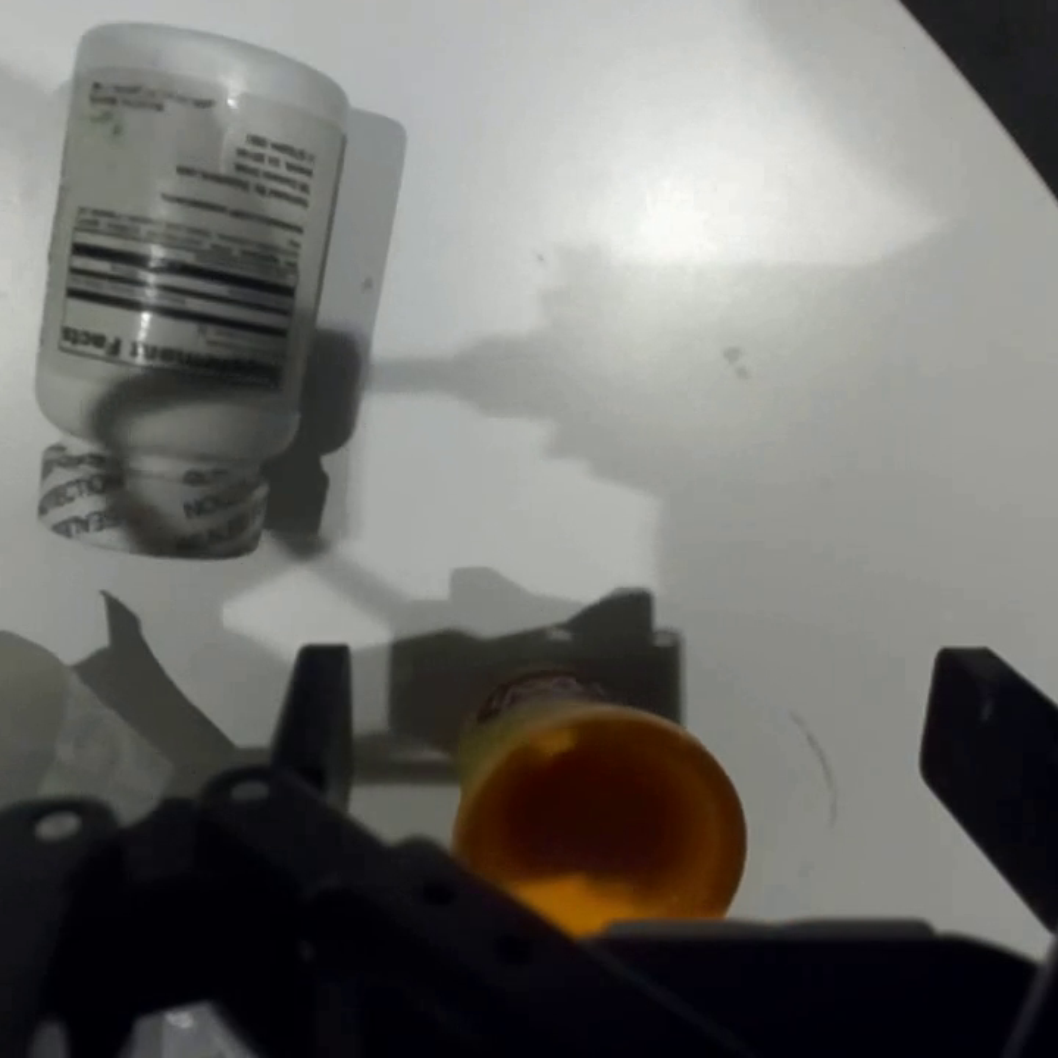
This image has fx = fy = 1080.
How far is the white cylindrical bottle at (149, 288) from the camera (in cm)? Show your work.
Physical span ≈ 4.4 cm
Endpoints: (48, 274), (314, 312)
Apparent span = √((314 − 48)² + (312 − 274)²) = 269 px
Depth = focal length × physical span ÷ apparent span = 1080 × 4.4 ÷ 269 = 17.7 cm
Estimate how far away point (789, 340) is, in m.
0.230
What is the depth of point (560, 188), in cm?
21.9
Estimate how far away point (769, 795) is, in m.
0.255
